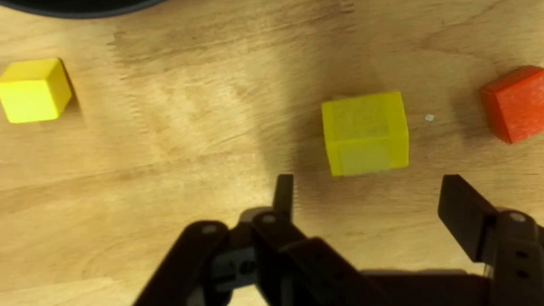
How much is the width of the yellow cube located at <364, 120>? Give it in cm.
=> 4.1
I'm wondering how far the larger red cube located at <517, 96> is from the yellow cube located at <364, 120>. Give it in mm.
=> 84
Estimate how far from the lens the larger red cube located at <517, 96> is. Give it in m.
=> 0.185
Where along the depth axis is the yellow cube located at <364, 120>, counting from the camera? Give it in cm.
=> 17.6
